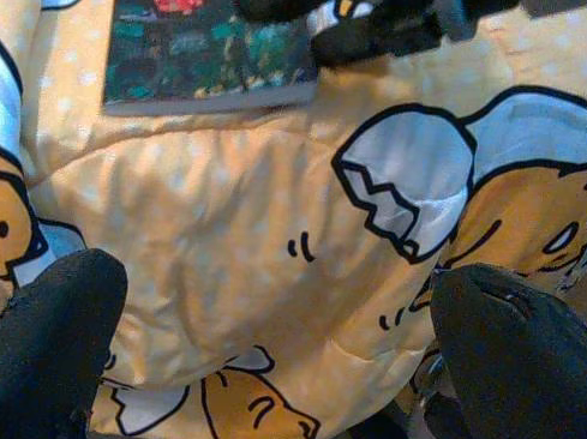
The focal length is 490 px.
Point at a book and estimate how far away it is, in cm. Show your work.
Position in the image: (184, 54)
Opposite edges: (111, 33), (307, 33)
Size in the image = 307 - 111 = 196 px
Real size ≈ 14.2 cm
Distance from the camera = focal length · real size / size in the image = 490 · 14.2 / 196 = 35.5 cm
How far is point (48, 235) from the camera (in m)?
0.349
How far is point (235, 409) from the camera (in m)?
0.558
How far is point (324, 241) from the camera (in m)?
0.359
